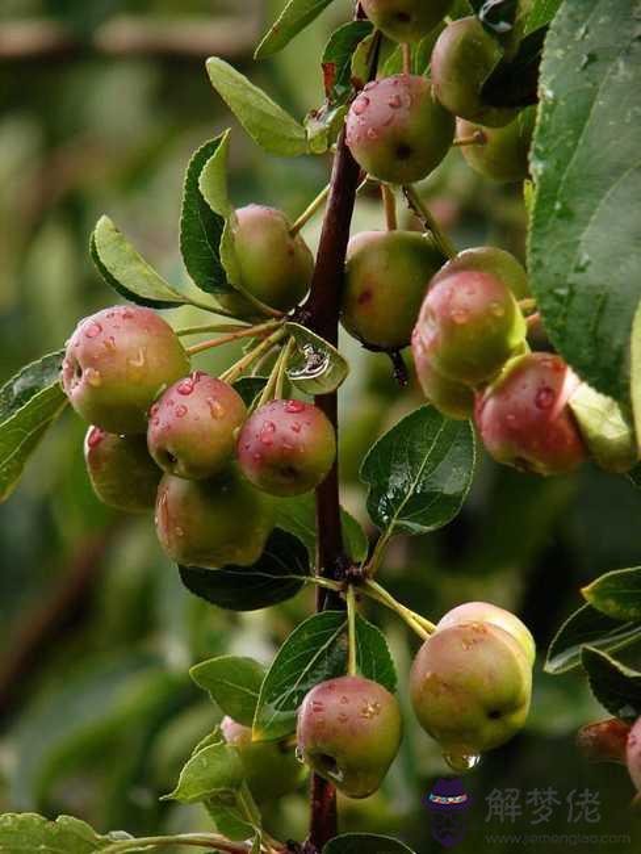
Can you measure the light green leaf at <419, 473> to the spot at <185, 515>, in cm? No need to be exact. Answer in JSON.
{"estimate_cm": 7}
Compute the depth of the fruit stem at <233, 337> in camera coordinates. Give it in cm. No need to be exact. Answer in JSON.
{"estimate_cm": 57}
what is distance between the fruit stem at <233, 337> and the crabapple fruit at <470, 687>
Give it in cm. No need to be exact. Answer in JSON.
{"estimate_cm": 10}
Checking: how far is the spot at <293, 263> from the spot at <589, 70>, in cm? No need to be exact. Answer in JSON.
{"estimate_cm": 10}
Please estimate how far the green leaf at <204, 217> lies from the spot at <353, 543>. Give it in cm. No need to be exact. Answer in JSON.
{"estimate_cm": 9}
How far away from the viewer does the spot at <293, 263> sit, in cm? No need to be exact. Answer in JSON.
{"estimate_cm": 58}
How far does the green leaf at <204, 217> lie from the point of view of this shot, in cm? No need to be exact. Answer in JSON.
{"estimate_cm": 58}
